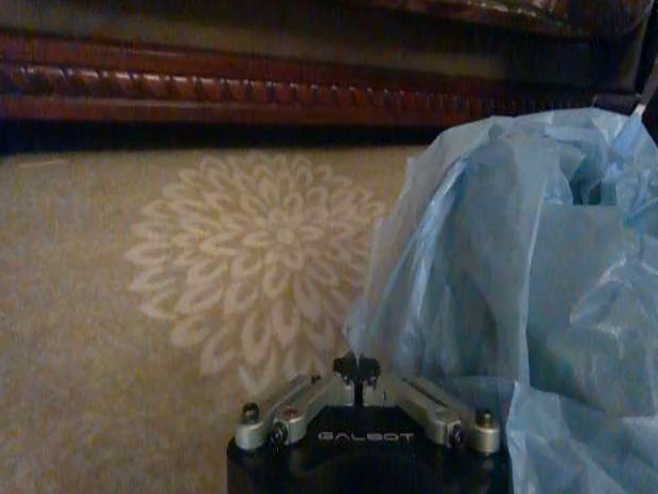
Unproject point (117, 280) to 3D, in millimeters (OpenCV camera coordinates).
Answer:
(-272, 32, 453)

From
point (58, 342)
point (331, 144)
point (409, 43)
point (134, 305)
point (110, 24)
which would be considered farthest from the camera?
point (331, 144)

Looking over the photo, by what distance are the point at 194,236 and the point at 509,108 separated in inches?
31.19

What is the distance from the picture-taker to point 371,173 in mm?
770

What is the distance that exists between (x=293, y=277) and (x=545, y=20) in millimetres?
629

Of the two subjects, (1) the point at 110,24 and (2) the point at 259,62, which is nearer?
(1) the point at 110,24

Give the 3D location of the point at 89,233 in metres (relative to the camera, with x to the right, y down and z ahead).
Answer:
(-0.337, -0.015, 0.496)

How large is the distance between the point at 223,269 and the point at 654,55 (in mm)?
1323

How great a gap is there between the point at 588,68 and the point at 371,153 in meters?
0.663

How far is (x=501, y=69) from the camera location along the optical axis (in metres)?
0.820

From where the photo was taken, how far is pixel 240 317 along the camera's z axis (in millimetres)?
453

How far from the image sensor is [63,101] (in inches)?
19.58

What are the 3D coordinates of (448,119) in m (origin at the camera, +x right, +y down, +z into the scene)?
(0.279, -0.222, 0.805)

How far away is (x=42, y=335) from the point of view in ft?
1.263

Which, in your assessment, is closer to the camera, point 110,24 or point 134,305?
point 134,305

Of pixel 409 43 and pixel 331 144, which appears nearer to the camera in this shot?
pixel 409 43

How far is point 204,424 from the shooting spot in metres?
0.357

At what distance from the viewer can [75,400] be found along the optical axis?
34.8cm

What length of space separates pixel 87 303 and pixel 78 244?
9.2 centimetres

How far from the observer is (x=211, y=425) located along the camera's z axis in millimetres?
357

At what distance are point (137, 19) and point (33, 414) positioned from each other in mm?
397

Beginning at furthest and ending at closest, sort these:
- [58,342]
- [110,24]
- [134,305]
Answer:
[110,24] > [134,305] > [58,342]

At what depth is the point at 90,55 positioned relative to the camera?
49.2 cm
